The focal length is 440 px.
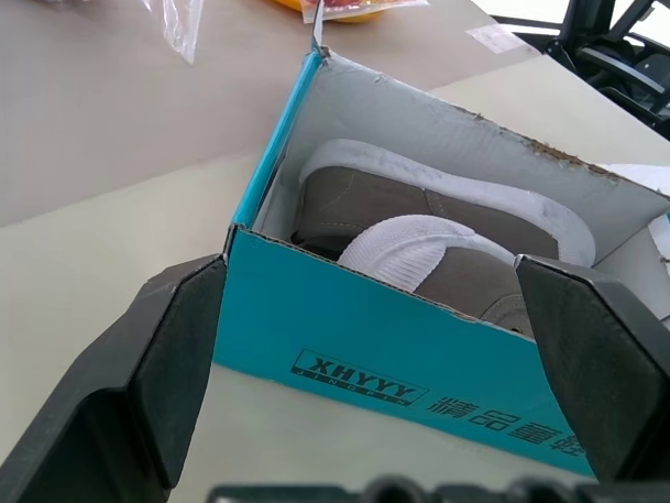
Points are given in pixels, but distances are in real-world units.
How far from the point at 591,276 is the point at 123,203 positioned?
220 mm

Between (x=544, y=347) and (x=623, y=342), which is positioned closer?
(x=623, y=342)

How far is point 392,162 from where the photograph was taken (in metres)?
0.233

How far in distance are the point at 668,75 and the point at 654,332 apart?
140.8cm

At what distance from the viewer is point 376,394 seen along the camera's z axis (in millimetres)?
182

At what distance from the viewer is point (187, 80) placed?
315mm

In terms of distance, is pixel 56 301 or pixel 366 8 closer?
pixel 56 301

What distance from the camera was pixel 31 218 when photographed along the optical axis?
20.2cm

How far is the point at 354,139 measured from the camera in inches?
10.02

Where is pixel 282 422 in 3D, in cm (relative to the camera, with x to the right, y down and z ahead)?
(-2.1, 6.9, 17.5)

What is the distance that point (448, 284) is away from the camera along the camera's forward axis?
0.577ft

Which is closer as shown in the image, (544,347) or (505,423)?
(544,347)

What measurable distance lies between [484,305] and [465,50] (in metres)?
0.465

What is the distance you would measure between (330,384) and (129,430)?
12.6cm

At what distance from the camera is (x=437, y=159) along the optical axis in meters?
0.259

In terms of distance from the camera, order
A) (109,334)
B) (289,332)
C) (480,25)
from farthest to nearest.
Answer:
(480,25) → (289,332) → (109,334)

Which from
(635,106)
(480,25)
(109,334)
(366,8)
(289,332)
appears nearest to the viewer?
(109,334)

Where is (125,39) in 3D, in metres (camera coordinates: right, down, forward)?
(-0.156, -0.159, 0.321)

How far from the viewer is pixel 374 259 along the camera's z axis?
0.563 feet

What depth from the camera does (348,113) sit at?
24.5 cm

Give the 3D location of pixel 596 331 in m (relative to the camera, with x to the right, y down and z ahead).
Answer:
(0.045, 0.014, 0.074)

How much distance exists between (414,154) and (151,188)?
15.2 centimetres
